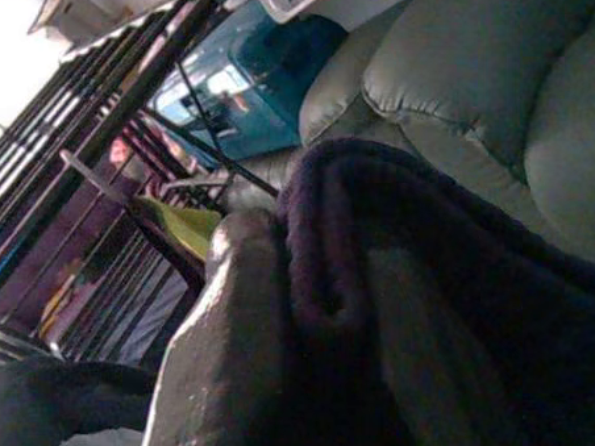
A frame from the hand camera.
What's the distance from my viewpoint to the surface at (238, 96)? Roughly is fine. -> Roughly 100cm from the viewpoint.
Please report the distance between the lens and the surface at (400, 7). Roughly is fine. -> Its depth is about 81cm.
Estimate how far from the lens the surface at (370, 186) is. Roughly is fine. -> Maybe 9cm.
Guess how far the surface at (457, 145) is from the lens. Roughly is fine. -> The depth is 70cm.
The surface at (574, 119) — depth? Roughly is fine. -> It's 60cm away.
